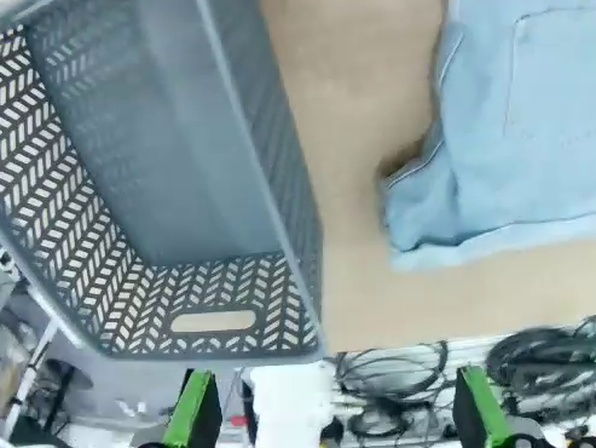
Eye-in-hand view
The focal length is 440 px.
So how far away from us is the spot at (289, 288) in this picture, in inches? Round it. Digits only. 15
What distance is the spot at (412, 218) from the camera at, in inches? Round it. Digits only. 13
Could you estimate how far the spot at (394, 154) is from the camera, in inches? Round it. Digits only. 14
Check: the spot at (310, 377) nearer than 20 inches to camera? no
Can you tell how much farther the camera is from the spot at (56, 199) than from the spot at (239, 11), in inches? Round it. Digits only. 4
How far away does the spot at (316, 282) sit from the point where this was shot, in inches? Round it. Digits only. 13
